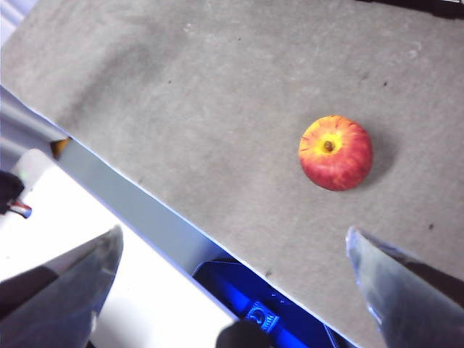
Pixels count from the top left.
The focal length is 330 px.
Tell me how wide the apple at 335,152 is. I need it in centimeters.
6.7 centimeters.
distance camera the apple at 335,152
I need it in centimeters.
30.3 centimeters.
